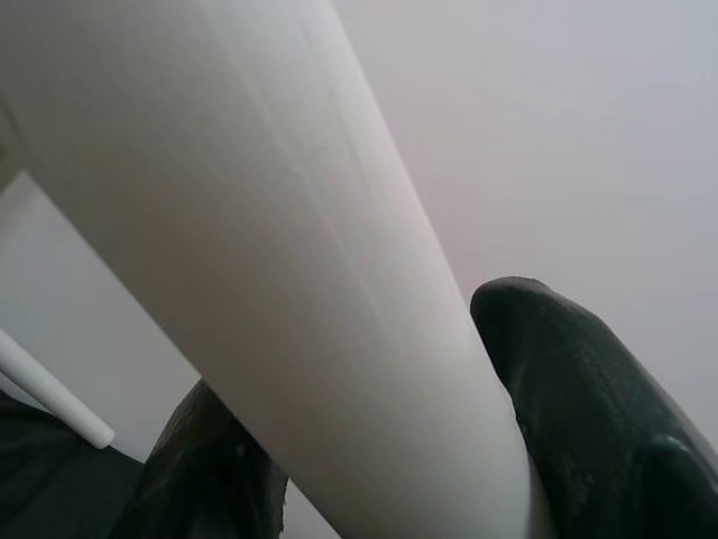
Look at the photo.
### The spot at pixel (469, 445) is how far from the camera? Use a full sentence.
The spot at pixel (469, 445) is at a depth of 58 mm.

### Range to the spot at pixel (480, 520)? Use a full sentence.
The camera depth at the spot at pixel (480, 520) is 59 mm.

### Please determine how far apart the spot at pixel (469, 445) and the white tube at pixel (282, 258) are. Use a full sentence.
The segment joining the spot at pixel (469, 445) and the white tube at pixel (282, 258) has a length of 34 mm.

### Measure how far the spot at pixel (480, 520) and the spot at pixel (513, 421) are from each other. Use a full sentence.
The real-world distance between the spot at pixel (480, 520) and the spot at pixel (513, 421) is approximately 14 mm.

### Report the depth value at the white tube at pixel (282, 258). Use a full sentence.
The white tube at pixel (282, 258) is at a depth of 55 mm.

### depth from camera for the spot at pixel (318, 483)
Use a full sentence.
In this image, the depth of the spot at pixel (318, 483) is roughly 64 mm.

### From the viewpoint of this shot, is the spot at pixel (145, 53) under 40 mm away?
no

